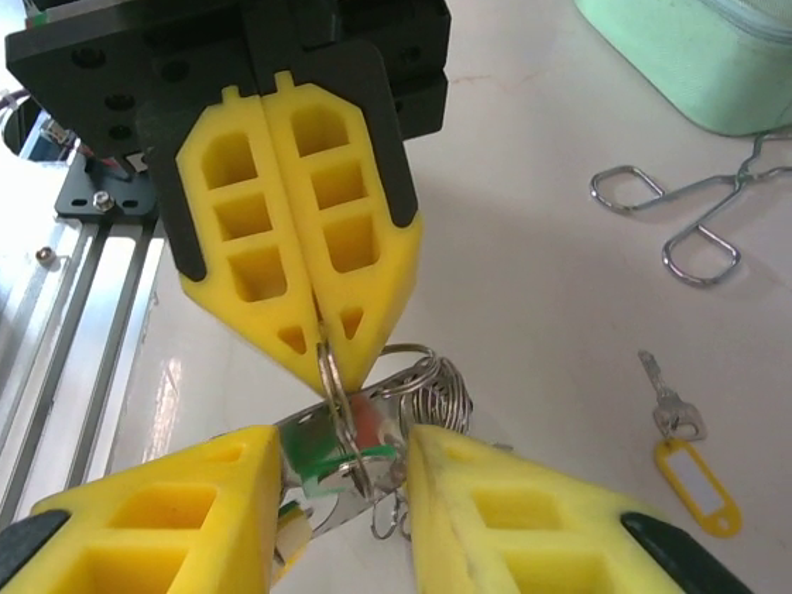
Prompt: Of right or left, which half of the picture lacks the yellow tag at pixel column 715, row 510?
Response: left

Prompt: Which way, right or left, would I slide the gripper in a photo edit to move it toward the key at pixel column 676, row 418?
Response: right

